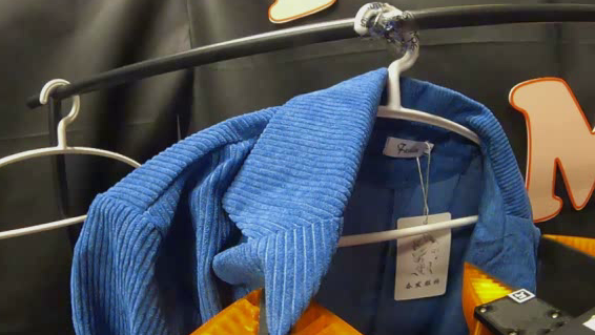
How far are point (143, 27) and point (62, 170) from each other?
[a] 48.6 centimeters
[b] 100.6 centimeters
a

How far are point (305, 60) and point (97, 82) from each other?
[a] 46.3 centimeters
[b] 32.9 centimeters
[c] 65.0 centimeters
a

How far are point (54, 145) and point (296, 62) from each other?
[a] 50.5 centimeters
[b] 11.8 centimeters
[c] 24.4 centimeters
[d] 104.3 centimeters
a

